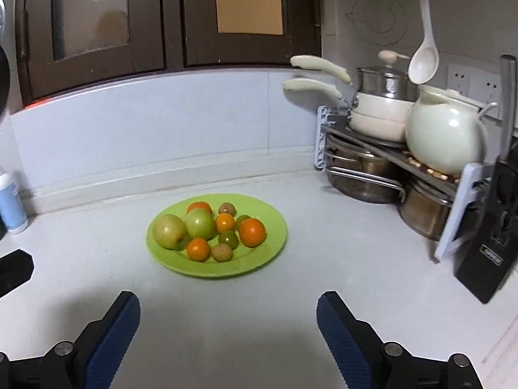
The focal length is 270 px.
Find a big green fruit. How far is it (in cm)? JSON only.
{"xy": [199, 221], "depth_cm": 39.2}
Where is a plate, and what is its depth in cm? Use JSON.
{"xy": [245, 260], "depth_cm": 36.0}
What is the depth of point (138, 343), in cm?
26.1
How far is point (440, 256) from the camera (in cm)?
31.5
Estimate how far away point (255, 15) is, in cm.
51.0
